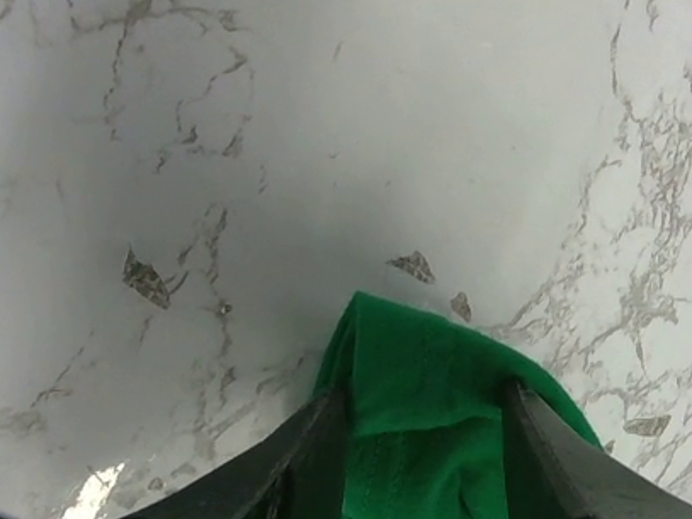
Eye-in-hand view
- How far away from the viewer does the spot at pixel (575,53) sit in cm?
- roughly 17.4 cm
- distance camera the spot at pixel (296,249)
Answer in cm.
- roughly 15.2 cm
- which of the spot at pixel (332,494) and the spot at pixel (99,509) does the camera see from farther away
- the spot at pixel (99,509)
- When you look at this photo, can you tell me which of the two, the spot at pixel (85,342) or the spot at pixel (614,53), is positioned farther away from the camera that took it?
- the spot at pixel (614,53)
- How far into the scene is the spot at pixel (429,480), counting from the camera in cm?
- roughly 16.3 cm
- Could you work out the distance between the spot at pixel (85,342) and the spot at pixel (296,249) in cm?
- roughly 4.7 cm
